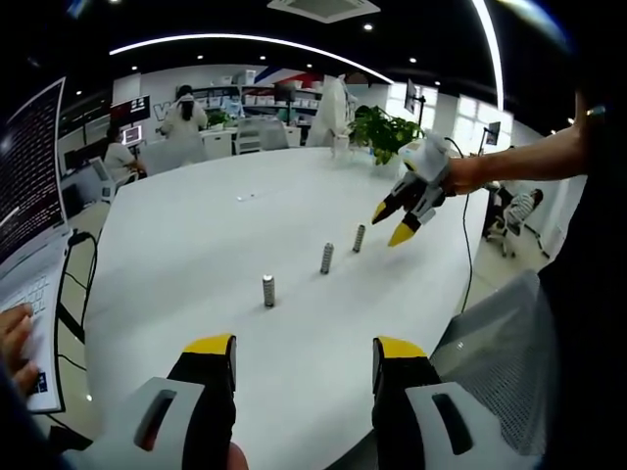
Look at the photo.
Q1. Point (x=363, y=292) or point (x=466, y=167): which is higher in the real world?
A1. point (x=466, y=167)

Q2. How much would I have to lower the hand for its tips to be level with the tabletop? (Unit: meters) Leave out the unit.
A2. 0.133

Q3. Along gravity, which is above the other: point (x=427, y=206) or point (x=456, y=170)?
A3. point (x=456, y=170)

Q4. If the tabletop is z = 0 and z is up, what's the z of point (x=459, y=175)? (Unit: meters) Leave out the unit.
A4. 0.205

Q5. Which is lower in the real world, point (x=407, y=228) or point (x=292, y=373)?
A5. point (x=292, y=373)

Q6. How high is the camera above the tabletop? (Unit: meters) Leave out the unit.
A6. 0.248

